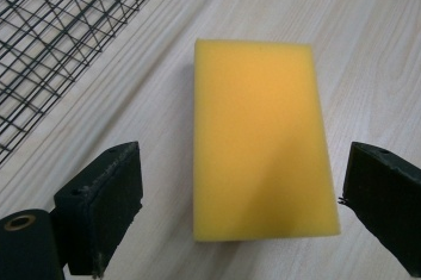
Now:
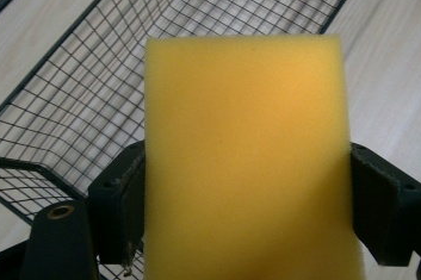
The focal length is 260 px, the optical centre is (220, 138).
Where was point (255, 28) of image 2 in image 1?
out of view
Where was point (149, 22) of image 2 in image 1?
out of view
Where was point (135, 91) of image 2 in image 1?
out of view
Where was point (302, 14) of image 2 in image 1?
out of view
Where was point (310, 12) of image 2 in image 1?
out of view
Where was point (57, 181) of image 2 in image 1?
out of view
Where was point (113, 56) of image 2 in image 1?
out of view
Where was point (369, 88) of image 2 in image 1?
[245, 28]
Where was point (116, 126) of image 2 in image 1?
out of view
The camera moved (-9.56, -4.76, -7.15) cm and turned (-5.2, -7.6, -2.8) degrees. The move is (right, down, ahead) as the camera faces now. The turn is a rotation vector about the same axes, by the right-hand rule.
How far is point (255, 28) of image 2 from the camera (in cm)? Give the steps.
Match in image 1: out of view, so can't triangulate
Estimated depth ≈ 26.0 cm
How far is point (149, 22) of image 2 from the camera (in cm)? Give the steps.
Match in image 1: out of view, so can't triangulate
Estimated depth ≈ 26.3 cm
